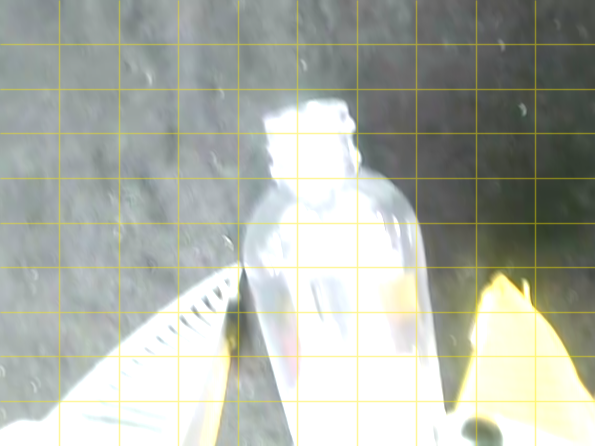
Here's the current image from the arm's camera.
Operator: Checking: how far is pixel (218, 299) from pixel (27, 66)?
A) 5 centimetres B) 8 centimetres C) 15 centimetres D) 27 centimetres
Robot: B
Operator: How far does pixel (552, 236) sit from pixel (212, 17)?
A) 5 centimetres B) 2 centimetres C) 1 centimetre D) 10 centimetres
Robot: D
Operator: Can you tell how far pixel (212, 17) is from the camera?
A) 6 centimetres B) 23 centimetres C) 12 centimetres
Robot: C
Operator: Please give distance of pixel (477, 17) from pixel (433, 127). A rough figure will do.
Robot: 3 centimetres
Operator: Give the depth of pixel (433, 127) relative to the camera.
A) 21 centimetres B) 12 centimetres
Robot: B
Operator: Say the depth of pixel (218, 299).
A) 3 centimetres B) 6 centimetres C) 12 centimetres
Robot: C
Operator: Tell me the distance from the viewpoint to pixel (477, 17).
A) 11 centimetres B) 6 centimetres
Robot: A
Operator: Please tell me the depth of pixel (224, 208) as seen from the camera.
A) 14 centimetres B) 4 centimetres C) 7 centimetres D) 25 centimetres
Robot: A
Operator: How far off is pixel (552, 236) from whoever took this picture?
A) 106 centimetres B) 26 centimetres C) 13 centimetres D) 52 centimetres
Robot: C
